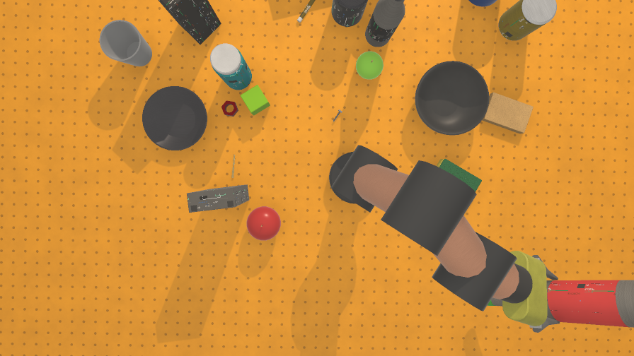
the can at (526, 18) depth estimate = 82.6 cm.
the can at (526, 18) distance from the box at (217, 198) = 73.3 cm.
pixel (475, 188) distance from lens = 90.4 cm.
range to pixel (400, 182) = 58.0 cm.
Euclidean distance the jar at (231, 66) to pixel (199, 1) = 14.2 cm.
true distance pixel (475, 188) to pixel (223, 106) = 60.7 cm.
the jar at (231, 66) depth from viewpoint = 76.7 cm.
the box at (217, 198) z-depth = 74.1 cm.
